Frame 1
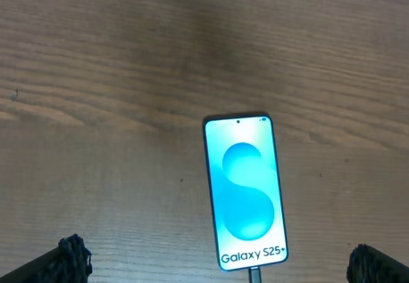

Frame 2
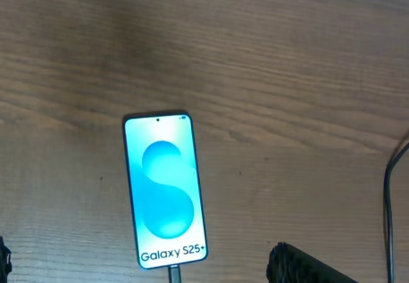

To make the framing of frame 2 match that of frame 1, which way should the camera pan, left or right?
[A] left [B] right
[A] left
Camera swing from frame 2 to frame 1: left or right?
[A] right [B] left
[B] left
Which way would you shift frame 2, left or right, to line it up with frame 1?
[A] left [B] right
[B] right
